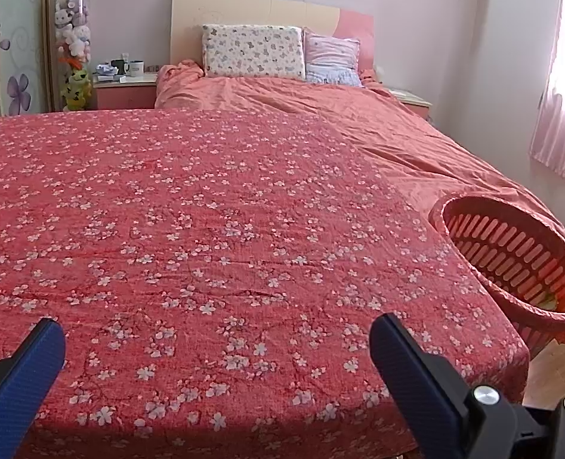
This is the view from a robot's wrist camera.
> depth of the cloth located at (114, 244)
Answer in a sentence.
From the lens, the cloth located at (114, 244) is about 29.1 cm away.
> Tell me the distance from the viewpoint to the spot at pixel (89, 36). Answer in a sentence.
From the lens, the spot at pixel (89, 36) is about 193.4 cm away.
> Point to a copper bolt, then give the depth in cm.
I can't tell, because I don't see any copper bolt.
